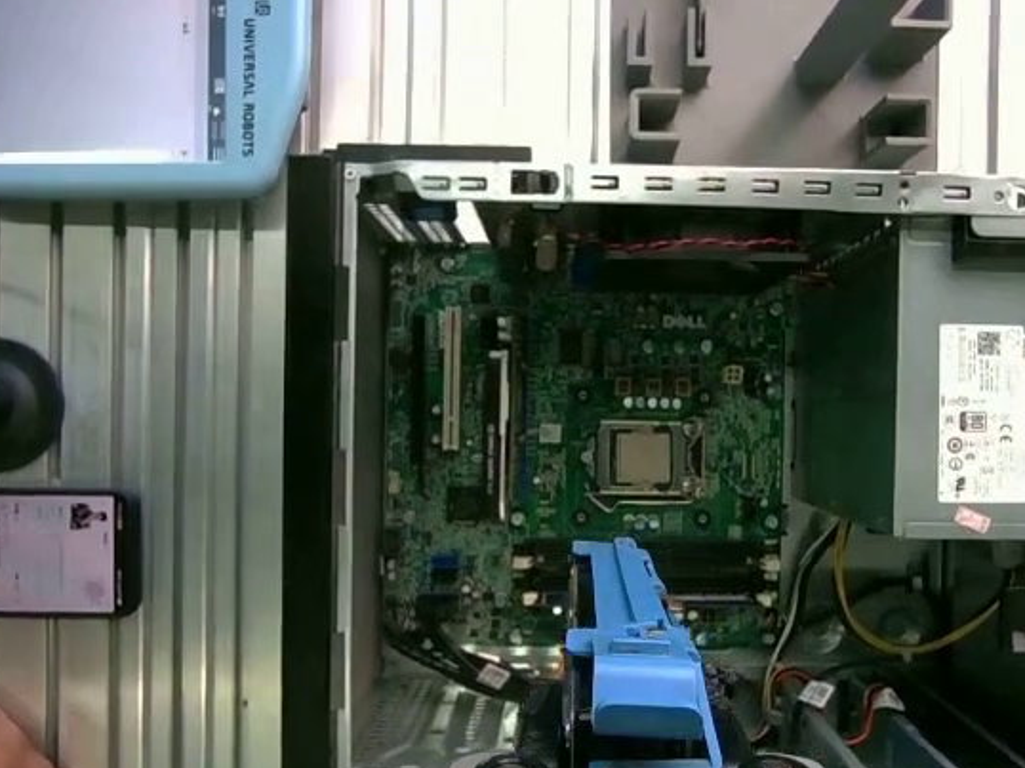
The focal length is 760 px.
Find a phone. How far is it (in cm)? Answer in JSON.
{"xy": [56, 555], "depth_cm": 45.9}
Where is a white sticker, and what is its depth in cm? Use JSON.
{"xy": [987, 363], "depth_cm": 32.6}
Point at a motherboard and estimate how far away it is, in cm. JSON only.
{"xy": [559, 410], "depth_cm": 46.2}
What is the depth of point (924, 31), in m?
0.44
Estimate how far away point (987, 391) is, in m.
0.33
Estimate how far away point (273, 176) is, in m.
0.43
